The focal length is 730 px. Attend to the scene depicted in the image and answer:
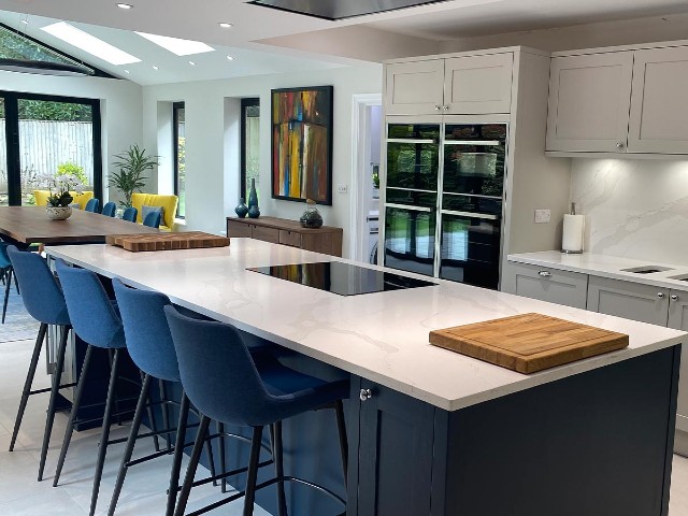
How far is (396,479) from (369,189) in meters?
5.36

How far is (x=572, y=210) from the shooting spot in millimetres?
5160

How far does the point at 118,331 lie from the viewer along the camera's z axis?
3.10 metres

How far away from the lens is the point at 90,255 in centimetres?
385

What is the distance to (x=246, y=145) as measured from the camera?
9406 mm

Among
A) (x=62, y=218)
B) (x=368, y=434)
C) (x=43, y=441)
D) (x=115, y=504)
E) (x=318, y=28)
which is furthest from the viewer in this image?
(x=62, y=218)

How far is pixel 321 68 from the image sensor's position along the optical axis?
7.46m

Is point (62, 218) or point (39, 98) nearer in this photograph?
point (62, 218)

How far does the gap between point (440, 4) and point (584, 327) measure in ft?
5.67

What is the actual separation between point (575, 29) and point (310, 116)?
321 cm

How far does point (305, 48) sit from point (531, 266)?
2331mm

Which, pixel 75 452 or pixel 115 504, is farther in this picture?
pixel 75 452

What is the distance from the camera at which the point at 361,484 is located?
2.17m

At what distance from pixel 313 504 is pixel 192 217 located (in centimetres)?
760

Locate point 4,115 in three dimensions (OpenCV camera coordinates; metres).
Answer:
(-4.70, -1.97, 10.14)

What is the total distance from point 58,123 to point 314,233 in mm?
5551

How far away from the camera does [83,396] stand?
400 centimetres

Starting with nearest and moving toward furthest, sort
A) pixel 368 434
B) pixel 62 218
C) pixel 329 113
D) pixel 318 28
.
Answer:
pixel 368 434 → pixel 318 28 → pixel 62 218 → pixel 329 113

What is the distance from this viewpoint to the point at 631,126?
435cm

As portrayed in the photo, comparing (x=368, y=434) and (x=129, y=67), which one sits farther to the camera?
(x=129, y=67)

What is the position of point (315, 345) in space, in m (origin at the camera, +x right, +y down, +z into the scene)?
(-0.09, 0.27, 2.22)

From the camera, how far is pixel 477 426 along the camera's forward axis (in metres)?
1.97

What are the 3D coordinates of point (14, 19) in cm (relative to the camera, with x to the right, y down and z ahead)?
(-432, -312, 960)
